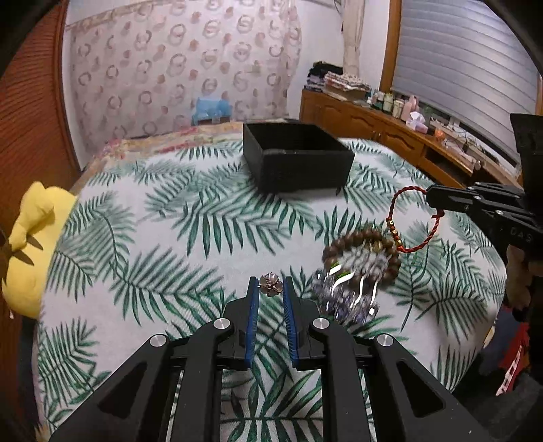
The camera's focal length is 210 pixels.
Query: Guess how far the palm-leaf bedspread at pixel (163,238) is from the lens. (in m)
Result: It's 0.195 metres away.
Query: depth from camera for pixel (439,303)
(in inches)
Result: Around 6.3 inches.
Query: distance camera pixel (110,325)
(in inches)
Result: Somewhere near 4.8 inches.
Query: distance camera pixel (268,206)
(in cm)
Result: Pixel (268,206) sits about 24.4 centimetres away.
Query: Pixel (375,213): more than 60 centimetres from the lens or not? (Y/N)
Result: N
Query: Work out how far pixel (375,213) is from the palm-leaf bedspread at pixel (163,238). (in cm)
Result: roughly 26.0 centimetres
